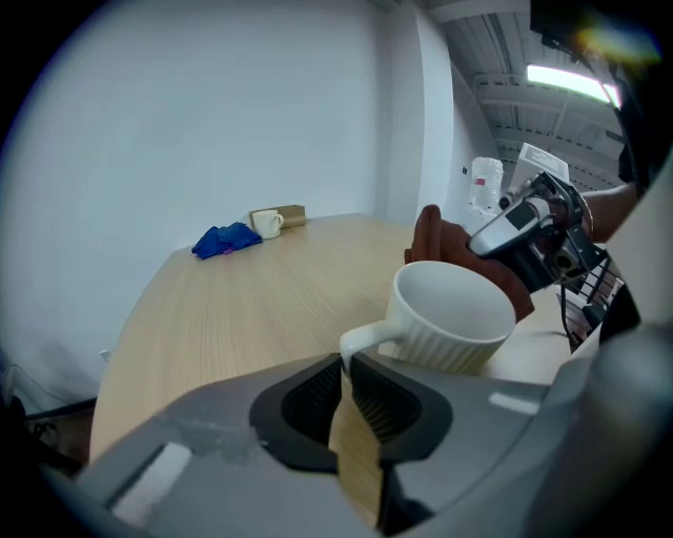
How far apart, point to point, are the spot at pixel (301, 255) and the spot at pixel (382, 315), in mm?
roughly 253 mm
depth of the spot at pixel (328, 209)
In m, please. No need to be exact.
roughly 0.82 m
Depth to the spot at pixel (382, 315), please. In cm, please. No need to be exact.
roughly 22 cm
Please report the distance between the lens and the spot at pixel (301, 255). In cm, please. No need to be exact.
roughly 39 cm
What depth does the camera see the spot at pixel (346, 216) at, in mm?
roughly 809 mm
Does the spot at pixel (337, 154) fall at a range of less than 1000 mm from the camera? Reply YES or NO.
YES
